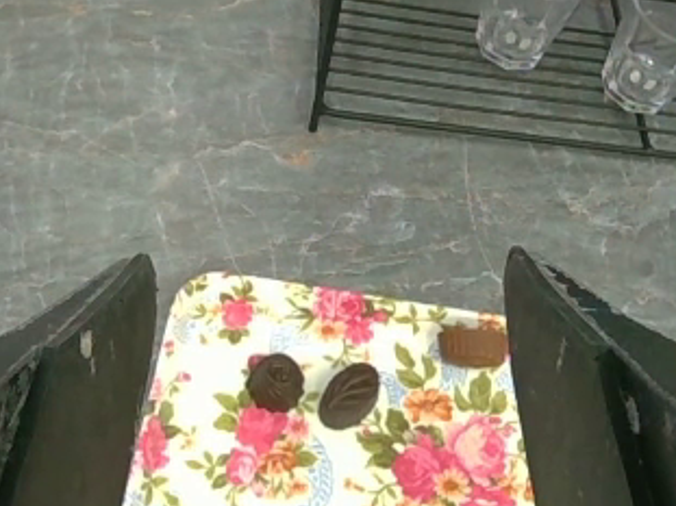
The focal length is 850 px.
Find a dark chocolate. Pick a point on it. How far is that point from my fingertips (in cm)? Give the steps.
Where the fingertips would meet: at (329, 275), depth ≈ 14.9 cm
Dark chocolate: at (353, 394), depth ≈ 42.1 cm
Ahead = object depth − fingertip depth = 42.1 − 14.9 = 27.2 cm
Right of the fingertips ≈ 0.9 cm
Down from the fingertips ≈ 9.3 cm
Total distance = √(ahead² + right² + down²) = √(27.2² + 0.9² + 9.3²) = 28.8 cm
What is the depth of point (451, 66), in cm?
56.7
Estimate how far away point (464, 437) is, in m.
0.42
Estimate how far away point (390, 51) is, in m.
0.57
